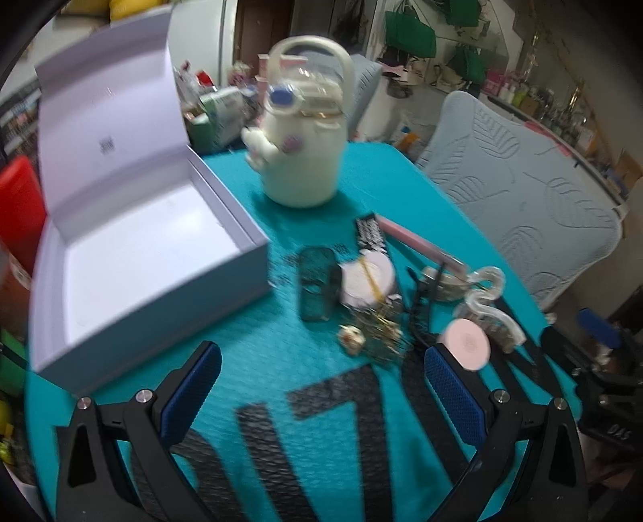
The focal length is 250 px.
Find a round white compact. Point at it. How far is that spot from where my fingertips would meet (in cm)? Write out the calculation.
Where the fingertips would meet: pixel (319, 335), depth ≈ 13.1 cm
Round white compact: pixel (358, 294), depth ≈ 19.0 cm
Forward = object depth - fingertip depth = 19.0 - 13.1 = 5.9 cm
Right of the fingertips ≈ 3.0 cm
Down from the fingertips ≈ -1.7 cm
Straight-line distance = √(forward² + right² + down²) = √(5.9² + 3.0² + (-1.7)²) = 6.8 cm
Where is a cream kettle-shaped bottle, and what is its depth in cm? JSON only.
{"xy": [297, 143], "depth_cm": 20.7}
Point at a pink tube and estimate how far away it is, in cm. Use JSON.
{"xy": [405, 236], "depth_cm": 24.9}
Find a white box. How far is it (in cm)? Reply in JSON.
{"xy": [148, 251], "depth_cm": 21.4}
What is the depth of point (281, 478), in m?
0.118
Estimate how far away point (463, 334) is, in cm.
18.3
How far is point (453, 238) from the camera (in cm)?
29.5
